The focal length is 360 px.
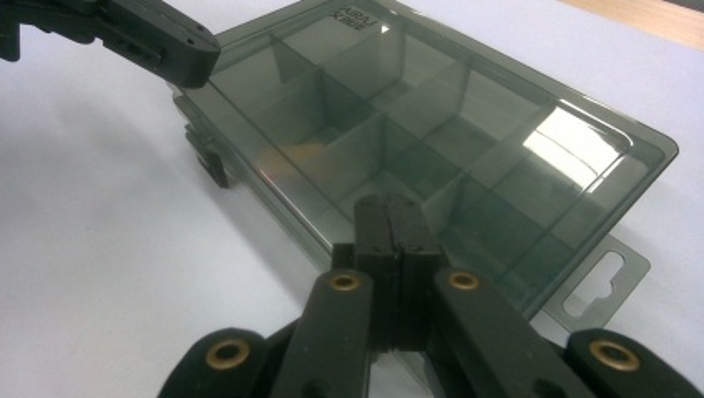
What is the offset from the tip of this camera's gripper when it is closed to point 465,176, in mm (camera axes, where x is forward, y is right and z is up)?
(31, 36, 16)

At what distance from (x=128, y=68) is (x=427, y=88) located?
0.760ft

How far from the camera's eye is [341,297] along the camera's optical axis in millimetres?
65

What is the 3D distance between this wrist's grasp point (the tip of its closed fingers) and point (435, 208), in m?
0.04

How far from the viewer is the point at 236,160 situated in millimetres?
165

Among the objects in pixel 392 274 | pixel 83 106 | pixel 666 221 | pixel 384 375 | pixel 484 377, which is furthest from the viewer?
pixel 83 106

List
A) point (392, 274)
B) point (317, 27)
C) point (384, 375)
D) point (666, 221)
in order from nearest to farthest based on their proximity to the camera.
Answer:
1. point (392, 274)
2. point (384, 375)
3. point (666, 221)
4. point (317, 27)

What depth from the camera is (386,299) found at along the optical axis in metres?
0.08

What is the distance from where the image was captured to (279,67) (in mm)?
226

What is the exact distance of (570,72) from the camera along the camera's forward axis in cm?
23.8

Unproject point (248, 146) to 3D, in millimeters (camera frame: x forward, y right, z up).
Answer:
(162, -46, 24)

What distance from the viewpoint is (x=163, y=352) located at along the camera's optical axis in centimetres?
15.3

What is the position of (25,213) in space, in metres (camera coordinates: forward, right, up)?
(0.201, -0.183, -0.008)

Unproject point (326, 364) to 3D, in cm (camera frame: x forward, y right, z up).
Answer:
(5.0, -0.4, -2.3)

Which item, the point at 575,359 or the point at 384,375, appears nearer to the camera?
the point at 575,359

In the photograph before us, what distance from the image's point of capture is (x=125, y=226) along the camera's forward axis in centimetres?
19.2

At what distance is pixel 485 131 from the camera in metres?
0.21

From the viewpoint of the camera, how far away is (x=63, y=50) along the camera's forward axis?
0.957 ft

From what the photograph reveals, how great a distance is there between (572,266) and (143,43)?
0.18 meters

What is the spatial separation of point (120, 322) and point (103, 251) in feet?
0.14

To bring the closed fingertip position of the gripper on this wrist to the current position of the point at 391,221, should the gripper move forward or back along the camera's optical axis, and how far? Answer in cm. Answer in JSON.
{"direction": "back", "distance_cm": 2.3}

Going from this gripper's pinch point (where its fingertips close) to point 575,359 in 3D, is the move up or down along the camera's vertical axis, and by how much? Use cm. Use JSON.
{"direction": "down", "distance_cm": 1.7}

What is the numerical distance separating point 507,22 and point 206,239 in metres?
0.27

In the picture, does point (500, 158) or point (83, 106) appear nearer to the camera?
point (500, 158)

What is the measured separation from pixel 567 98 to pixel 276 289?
0.522 feet

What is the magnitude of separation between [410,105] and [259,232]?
9.9 cm

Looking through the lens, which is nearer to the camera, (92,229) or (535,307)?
(535,307)
